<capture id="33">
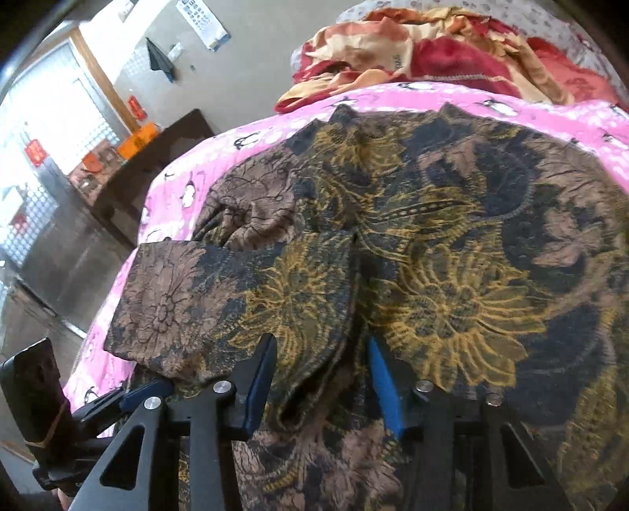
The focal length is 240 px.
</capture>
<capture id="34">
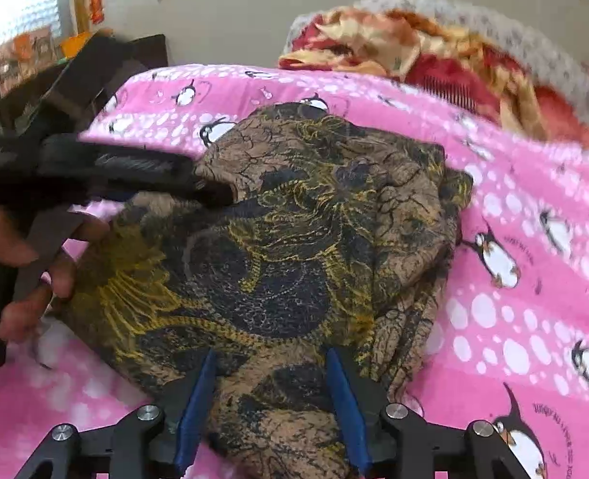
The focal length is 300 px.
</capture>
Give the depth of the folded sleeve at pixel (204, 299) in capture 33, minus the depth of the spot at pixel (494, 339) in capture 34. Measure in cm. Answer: 3.2 centimeters
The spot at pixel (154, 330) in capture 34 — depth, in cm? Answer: 11.7 centimeters
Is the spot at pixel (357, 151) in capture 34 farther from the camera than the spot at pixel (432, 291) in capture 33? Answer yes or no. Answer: yes
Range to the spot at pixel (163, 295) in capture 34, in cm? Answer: 13.0 centimeters
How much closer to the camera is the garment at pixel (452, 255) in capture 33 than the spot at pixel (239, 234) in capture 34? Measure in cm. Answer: 5.6 centimeters
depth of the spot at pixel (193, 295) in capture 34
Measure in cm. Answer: 13.1 centimeters
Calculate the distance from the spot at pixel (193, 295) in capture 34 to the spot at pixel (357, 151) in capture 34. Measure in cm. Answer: 17.7 centimeters
